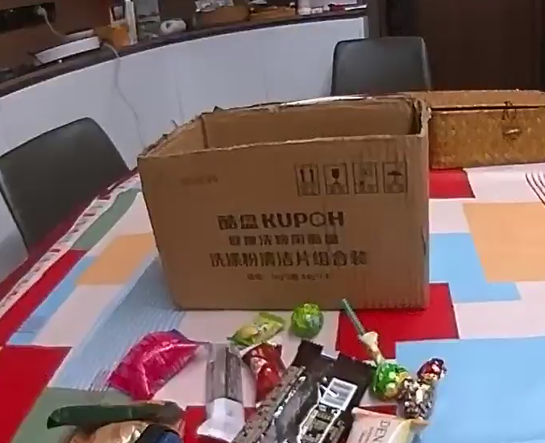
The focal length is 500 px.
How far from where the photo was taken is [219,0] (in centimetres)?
237.2

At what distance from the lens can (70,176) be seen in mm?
1109

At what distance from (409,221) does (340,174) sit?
0.06 m

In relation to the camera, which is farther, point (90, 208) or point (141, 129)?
point (141, 129)

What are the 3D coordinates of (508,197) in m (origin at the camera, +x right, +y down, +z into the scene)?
(0.297, -0.036, 0.583)

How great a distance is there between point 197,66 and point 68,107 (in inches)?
34.50

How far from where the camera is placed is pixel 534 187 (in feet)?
1.97

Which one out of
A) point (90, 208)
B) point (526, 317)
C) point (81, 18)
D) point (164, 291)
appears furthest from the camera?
point (81, 18)

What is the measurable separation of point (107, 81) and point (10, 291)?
1.34 meters

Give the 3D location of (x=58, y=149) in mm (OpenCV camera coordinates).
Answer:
(-517, -178, 1105)

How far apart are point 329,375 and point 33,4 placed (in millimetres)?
2134

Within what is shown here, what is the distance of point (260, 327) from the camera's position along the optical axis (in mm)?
394

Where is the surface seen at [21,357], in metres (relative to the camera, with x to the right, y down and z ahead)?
(-0.257, 0.122, 0.437)

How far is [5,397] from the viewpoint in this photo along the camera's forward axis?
1.257 feet

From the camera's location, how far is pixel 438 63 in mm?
2480

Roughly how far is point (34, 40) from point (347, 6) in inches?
56.02

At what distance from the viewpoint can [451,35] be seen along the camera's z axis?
7.871 ft

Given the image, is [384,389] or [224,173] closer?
[384,389]

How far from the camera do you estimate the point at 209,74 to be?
7.469 feet

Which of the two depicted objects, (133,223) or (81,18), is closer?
(133,223)

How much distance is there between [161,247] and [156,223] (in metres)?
0.02

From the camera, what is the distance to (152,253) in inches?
23.44

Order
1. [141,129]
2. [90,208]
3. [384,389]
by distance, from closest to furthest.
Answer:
[384,389]
[90,208]
[141,129]
